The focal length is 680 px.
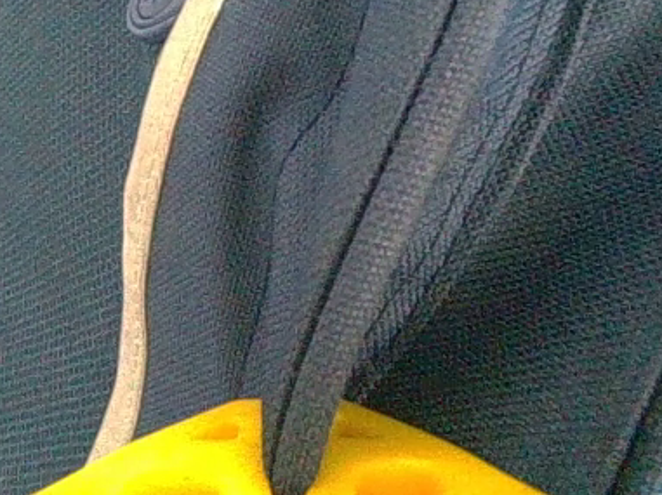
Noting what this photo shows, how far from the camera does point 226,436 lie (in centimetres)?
8.1

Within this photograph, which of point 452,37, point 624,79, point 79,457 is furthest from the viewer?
point 79,457

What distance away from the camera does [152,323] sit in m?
0.11

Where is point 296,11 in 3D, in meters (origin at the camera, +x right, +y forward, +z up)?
(-0.005, 0.102, 0.036)

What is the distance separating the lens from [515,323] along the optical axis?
9.8cm

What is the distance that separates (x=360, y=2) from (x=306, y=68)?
1.3cm

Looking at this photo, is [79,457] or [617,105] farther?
[79,457]

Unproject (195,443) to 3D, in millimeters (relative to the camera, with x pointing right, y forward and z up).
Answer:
(-15, 77, -22)

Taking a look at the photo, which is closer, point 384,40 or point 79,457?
point 384,40

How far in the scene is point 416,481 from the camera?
0.242 feet

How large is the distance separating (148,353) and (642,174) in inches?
3.15

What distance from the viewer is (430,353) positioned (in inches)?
3.97

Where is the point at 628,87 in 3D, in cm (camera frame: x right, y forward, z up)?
(4.0, 9.5, 2.2)

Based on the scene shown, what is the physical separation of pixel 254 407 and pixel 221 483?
0.02 meters

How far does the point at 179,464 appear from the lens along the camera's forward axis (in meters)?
0.07

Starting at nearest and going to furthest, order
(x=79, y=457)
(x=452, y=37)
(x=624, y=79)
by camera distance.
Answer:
(x=452, y=37) → (x=624, y=79) → (x=79, y=457)

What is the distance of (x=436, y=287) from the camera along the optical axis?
8.8cm

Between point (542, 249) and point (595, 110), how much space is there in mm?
20

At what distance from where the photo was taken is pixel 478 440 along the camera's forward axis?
0.317 ft

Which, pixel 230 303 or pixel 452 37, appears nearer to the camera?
pixel 452 37

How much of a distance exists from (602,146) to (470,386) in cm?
3.8

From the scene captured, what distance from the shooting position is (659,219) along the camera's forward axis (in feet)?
0.30

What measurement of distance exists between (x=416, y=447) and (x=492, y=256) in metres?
0.03
